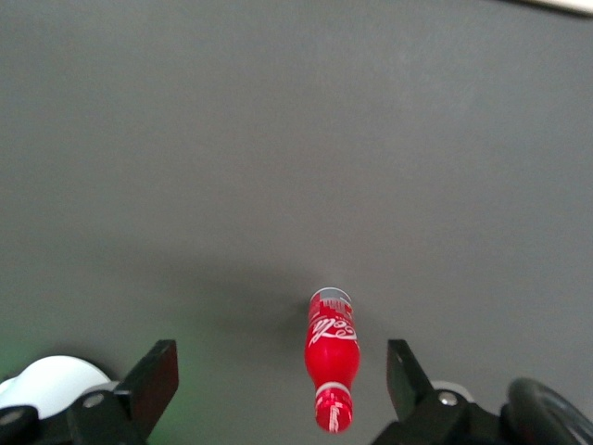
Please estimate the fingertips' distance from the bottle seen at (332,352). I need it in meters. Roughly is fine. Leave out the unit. 0.17
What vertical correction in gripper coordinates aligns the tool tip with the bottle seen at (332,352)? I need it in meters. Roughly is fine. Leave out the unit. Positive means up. -0.08
